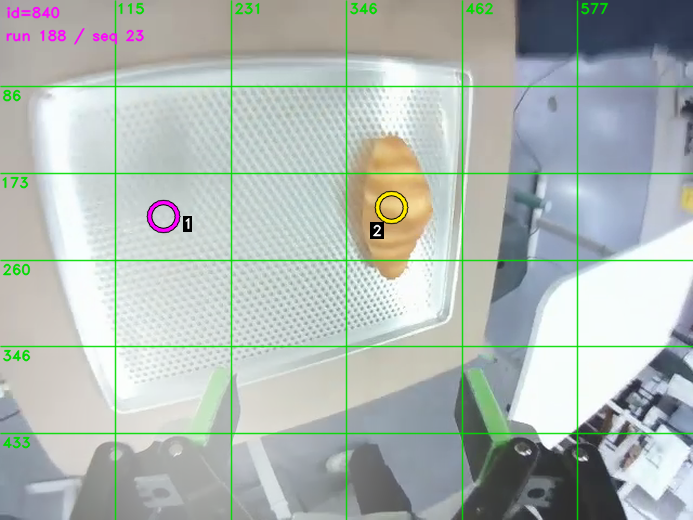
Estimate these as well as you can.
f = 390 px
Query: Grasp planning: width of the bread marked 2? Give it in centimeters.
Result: 6.5
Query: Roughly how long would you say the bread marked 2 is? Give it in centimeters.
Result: 13.5
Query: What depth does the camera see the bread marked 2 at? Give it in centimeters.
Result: 34.2
